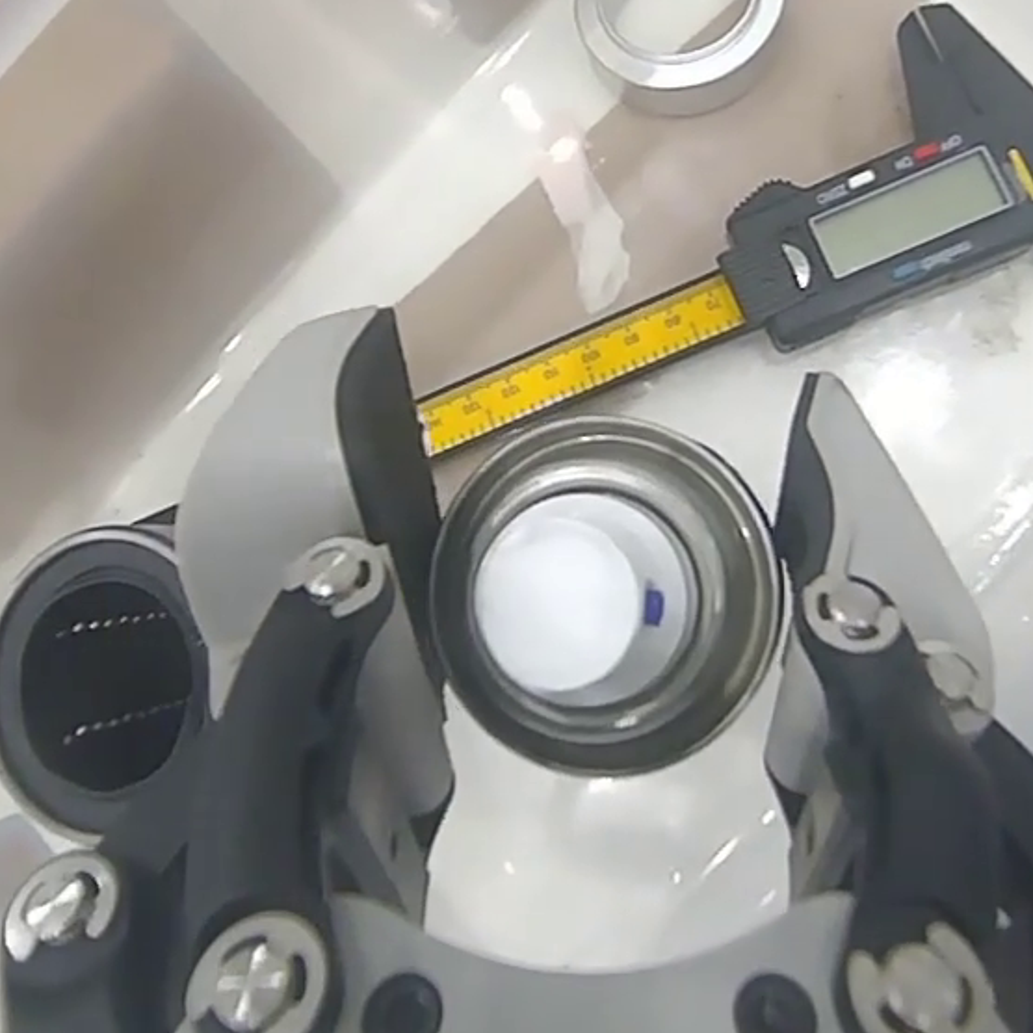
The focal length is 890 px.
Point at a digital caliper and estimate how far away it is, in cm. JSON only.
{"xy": [827, 255], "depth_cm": 18.6}
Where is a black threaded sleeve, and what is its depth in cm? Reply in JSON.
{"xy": [99, 677], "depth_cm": 15.2}
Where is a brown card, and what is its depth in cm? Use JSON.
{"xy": [797, 90], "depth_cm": 21.2}
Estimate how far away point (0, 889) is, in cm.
14.5
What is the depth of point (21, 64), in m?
0.139
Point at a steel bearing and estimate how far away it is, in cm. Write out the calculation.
Location: (747, 599)
Edge pixels: (604, 417), (604, 775)
Size in the image = 775 - 417 = 358 px
Physical size ≈ 4.5 cm
Depth = focal length * physical size / size in the image = 890 * 4.5 / 358 = 11.2 cm
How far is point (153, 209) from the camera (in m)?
0.182
